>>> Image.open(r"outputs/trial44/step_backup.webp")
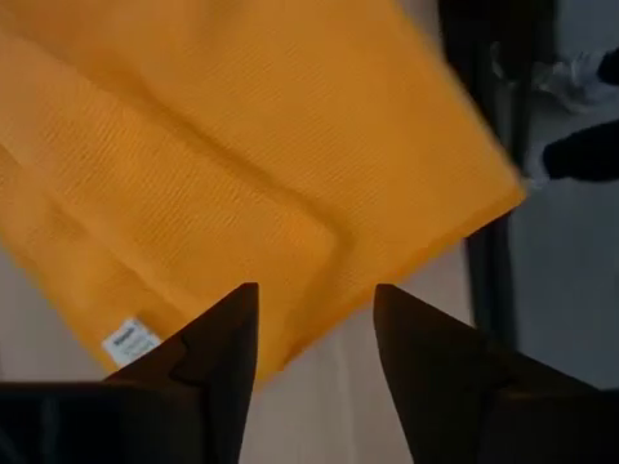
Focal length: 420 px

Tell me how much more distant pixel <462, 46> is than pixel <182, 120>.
24 mm
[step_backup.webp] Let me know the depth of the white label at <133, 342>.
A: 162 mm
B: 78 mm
A
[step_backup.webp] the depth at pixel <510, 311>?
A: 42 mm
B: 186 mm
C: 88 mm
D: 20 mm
B
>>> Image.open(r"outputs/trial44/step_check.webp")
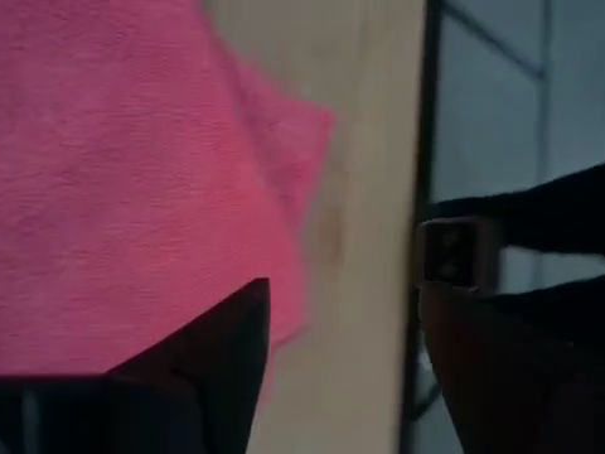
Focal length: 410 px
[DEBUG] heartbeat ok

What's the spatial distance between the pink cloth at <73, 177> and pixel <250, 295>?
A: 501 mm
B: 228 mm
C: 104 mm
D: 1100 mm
C
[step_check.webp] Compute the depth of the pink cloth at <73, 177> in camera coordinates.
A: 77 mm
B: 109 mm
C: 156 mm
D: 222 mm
C
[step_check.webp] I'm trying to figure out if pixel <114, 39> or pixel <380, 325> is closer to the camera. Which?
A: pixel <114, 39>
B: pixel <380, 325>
A
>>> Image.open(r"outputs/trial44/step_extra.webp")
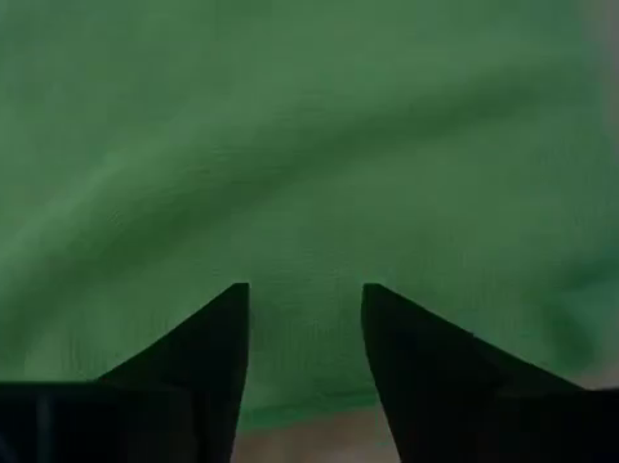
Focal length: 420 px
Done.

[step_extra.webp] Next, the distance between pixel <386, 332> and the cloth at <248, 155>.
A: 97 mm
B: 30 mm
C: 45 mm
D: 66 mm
D
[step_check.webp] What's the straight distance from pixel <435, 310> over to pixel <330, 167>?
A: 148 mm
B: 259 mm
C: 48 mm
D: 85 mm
A
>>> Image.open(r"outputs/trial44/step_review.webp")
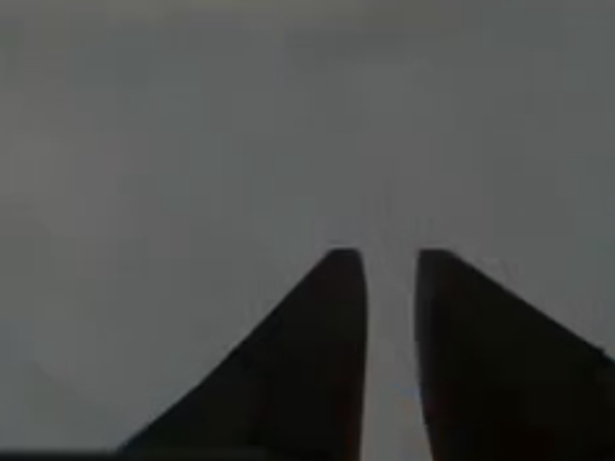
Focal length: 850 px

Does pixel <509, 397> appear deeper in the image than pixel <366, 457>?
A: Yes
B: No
B
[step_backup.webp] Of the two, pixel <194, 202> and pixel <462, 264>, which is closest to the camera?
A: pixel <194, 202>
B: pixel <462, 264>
A
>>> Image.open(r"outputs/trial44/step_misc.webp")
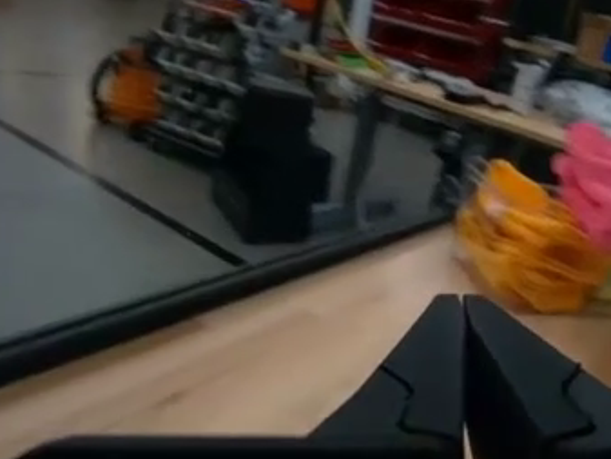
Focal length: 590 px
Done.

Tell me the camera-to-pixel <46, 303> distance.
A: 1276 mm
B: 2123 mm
B
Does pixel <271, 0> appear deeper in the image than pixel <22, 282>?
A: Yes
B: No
A
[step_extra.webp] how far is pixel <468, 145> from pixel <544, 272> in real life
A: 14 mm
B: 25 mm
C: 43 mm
C
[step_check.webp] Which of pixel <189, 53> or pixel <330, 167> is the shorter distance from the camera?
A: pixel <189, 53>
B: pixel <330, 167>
A
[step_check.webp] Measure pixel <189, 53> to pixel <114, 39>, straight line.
31 mm
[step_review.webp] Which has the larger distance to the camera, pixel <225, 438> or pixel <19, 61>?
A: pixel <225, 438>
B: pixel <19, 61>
B
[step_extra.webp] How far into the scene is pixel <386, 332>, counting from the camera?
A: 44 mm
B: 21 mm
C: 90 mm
C
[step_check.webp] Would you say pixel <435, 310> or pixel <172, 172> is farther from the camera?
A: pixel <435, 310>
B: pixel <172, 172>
B
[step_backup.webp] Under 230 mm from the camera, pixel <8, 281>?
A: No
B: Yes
B
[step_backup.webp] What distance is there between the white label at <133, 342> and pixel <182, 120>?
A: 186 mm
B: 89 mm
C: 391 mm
B
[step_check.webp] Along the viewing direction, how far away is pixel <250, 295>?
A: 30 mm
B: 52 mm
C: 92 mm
C
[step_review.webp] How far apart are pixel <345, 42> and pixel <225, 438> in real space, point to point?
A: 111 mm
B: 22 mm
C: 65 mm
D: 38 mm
A
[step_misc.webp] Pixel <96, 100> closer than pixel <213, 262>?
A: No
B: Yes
A
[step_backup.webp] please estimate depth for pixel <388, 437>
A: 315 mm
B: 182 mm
B
